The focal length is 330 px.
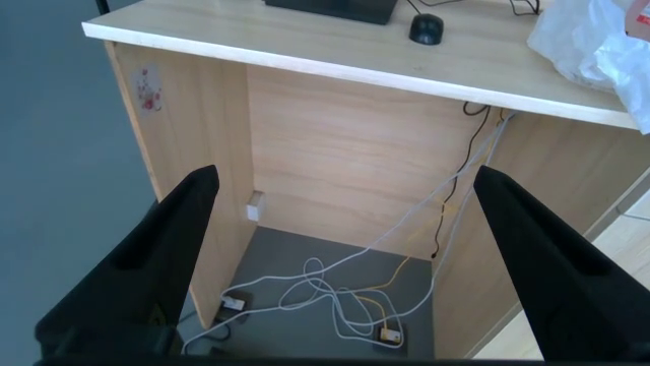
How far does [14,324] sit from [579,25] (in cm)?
152.1

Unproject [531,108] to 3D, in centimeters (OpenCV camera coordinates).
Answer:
(23.2, -9.1, 37.6)

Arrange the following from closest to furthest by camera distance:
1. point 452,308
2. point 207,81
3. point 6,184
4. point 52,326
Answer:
point 52,326 → point 207,81 → point 452,308 → point 6,184

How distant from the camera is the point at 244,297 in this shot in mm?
1103

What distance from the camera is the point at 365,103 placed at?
86.8cm

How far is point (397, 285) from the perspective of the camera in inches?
45.05

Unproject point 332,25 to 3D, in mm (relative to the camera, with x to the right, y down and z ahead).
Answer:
(8, -244, 495)

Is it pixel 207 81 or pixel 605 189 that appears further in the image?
pixel 207 81

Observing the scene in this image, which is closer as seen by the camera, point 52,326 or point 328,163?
point 52,326

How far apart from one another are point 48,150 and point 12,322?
2.807 ft

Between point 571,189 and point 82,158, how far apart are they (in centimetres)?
180.3

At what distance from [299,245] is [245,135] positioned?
1.574 feet

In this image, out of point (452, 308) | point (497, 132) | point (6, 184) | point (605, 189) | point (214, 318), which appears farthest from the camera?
point (6, 184)

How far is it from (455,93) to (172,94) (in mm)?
477

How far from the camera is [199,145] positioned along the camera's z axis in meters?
0.727

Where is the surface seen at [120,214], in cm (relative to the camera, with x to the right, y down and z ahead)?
(-80.2, 9.8, 127.3)

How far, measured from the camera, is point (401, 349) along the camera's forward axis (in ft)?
3.353

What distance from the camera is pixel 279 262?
3.903 ft

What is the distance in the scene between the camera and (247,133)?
0.966 m

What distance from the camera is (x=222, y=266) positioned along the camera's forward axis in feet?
3.402

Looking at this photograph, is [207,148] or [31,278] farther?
[31,278]

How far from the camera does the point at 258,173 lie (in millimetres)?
1097

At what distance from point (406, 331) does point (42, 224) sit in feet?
4.518
